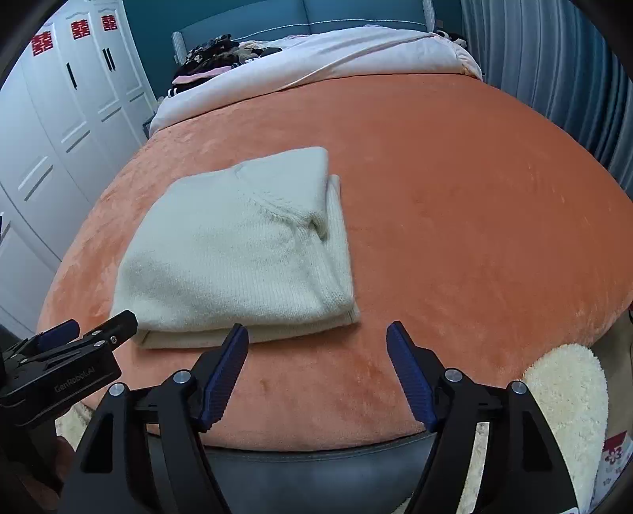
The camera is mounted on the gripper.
Measured from the camera, the closer of pixel (284, 167) and pixel (239, 220) is pixel (239, 220).
Pixel (449, 239) and pixel (239, 220) are 25.3 cm apart.
The distance from the camera to pixel (345, 209) is 33.9 cm.
Pixel (262, 169) has a depth from the camera of 31.7 cm.
Of pixel (449, 239) and pixel (396, 467), the camera is closer to pixel (396, 467).
In the real scene, pixel (262, 169) and pixel (396, 467) are separated by 38.4 cm, point to point.
